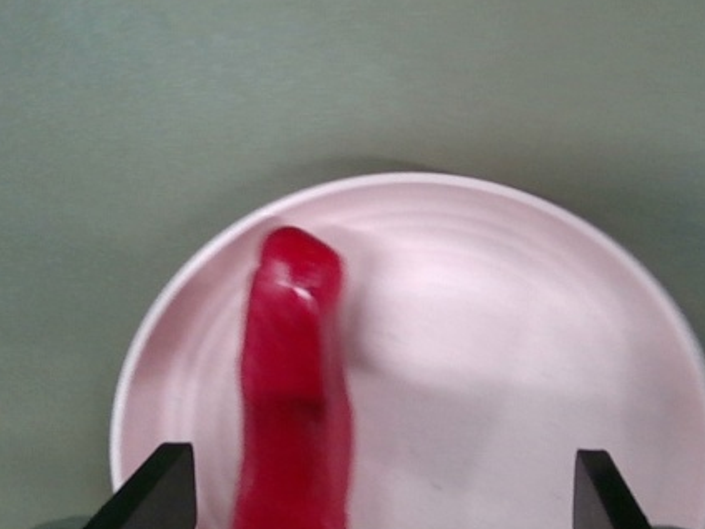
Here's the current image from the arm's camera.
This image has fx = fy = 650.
<question>How far should the end effector advance along its axis to be level with the round pale pink plate @ column 554, row 335? Use a full sentence.</question>
<answer>Along the gripper's pointing direction, the round pale pink plate @ column 554, row 335 lies ahead of the fingertips by 6.2 centimeters.</answer>
<question>how far the shiny red chili pepper @ column 291, row 426 from gripper fingers
Use a full sentence.</question>
<answer>The separation between the fingertips and the shiny red chili pepper @ column 291, row 426 measures 4.0 centimeters.</answer>
<question>how do i move the hand so it points straight at the round pale pink plate @ column 554, row 335, left/right and up/down
Use a full sentence.</question>
<answer>The lateral and vertical move bringing the gripper in line with the round pale pink plate @ column 554, row 335 is 5.5 centimeters right and 2.5 centimeters up.</answer>
